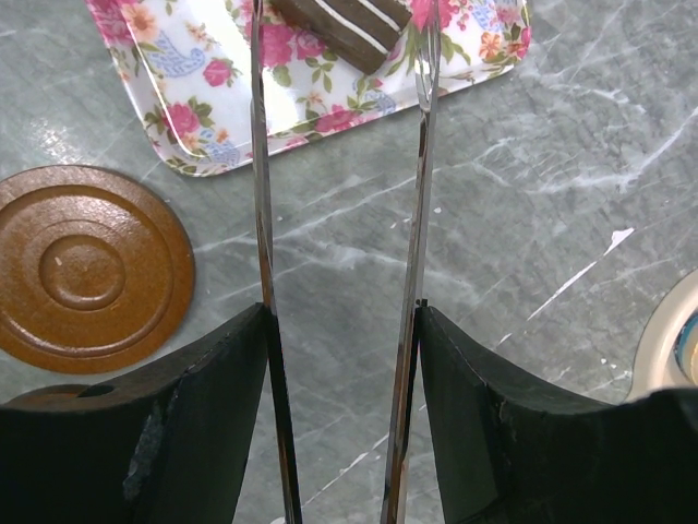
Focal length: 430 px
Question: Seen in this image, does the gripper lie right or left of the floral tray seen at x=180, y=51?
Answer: right

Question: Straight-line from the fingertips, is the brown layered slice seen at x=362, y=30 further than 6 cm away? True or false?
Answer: true

